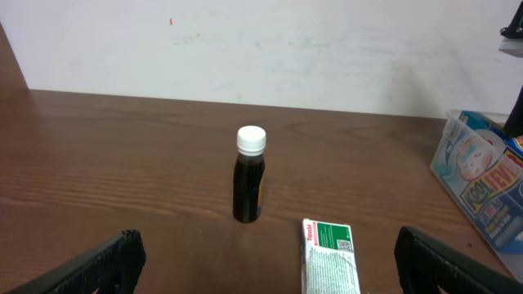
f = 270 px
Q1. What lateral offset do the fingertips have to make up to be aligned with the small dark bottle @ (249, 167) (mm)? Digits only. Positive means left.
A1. 14

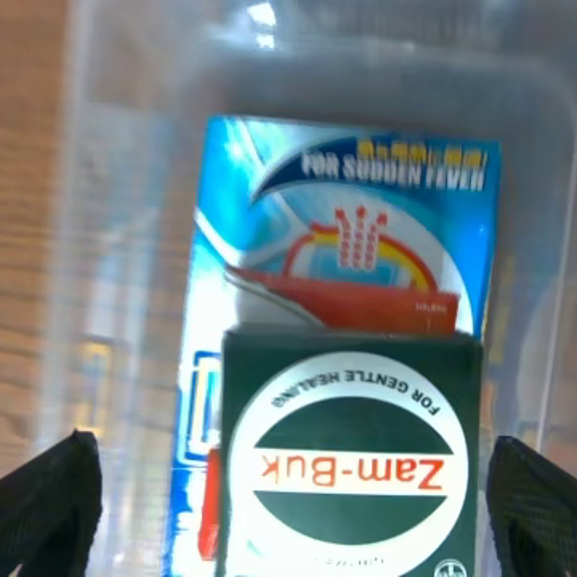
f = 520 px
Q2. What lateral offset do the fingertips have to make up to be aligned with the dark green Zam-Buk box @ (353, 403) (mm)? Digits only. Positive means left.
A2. -14

